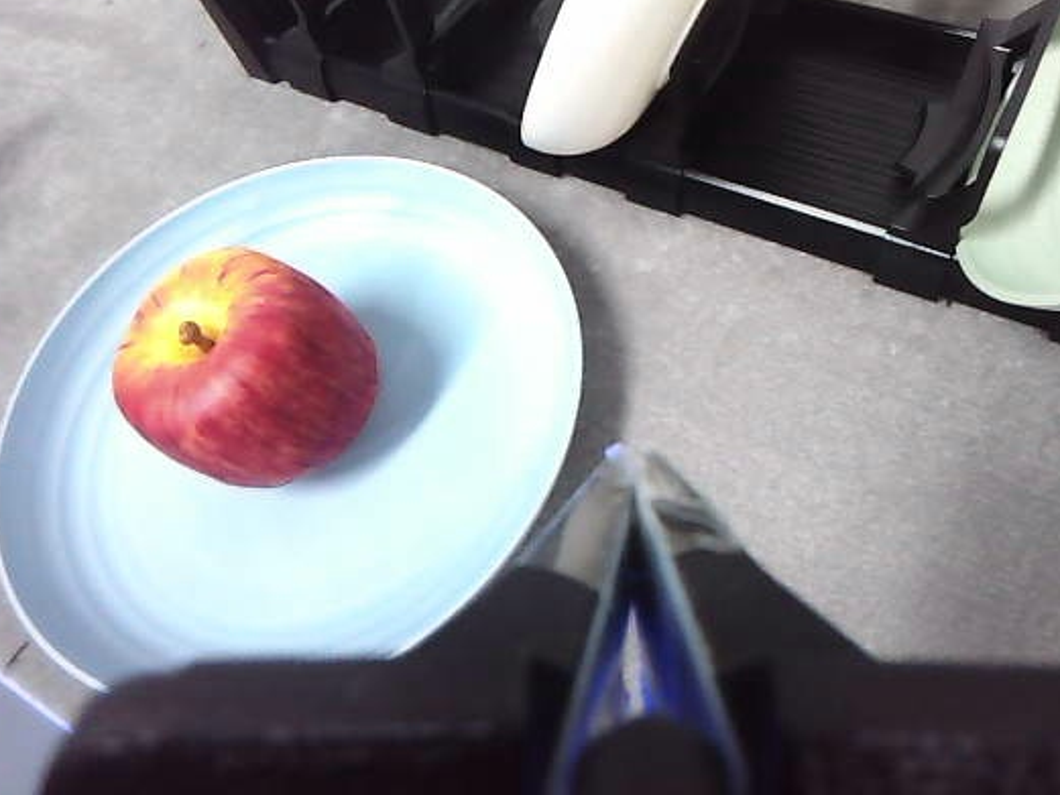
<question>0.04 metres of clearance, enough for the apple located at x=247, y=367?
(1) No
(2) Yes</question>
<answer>(1)</answer>
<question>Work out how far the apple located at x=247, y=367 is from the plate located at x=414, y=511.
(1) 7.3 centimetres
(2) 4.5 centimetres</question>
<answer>(1)</answer>
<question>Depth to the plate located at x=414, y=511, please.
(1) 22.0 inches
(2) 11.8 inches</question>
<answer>(2)</answer>
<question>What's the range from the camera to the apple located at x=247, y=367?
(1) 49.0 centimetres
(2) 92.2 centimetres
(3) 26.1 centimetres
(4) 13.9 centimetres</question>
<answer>(3)</answer>
